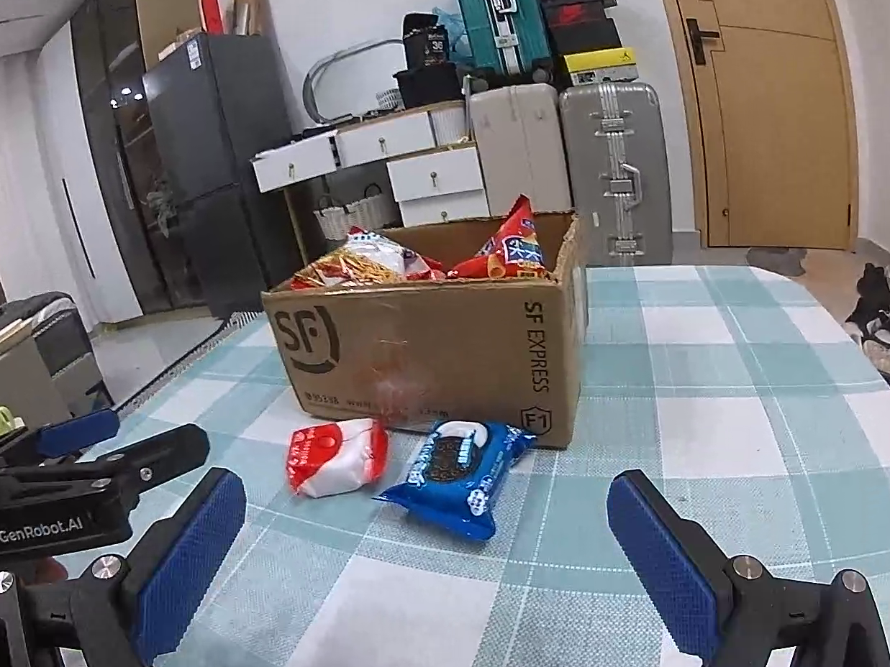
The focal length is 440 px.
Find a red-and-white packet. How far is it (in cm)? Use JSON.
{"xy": [338, 455], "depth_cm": 28.5}
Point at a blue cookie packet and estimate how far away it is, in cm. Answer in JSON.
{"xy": [460, 476], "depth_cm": 23.9}
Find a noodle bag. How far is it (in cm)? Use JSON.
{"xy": [363, 264], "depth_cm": 35.2}
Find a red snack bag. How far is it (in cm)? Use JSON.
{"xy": [511, 250], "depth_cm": 30.5}
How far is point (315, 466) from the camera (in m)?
0.280
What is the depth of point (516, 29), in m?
1.383
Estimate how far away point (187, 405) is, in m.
0.449
